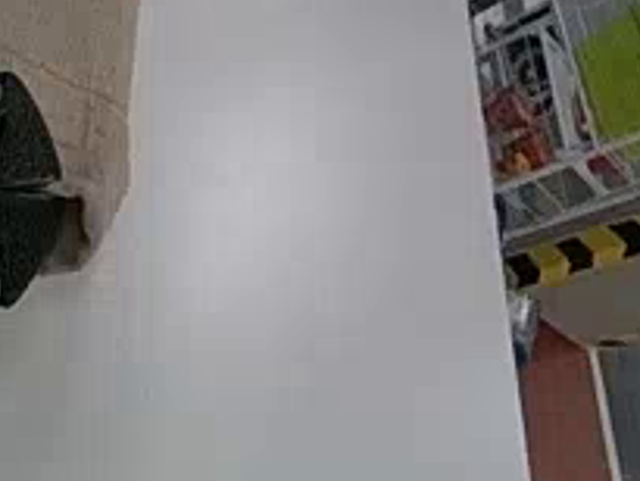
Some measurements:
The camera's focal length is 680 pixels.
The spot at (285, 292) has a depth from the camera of 35 cm.
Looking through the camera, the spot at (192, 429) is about 28 cm away.
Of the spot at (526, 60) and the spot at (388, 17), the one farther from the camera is the spot at (526, 60).
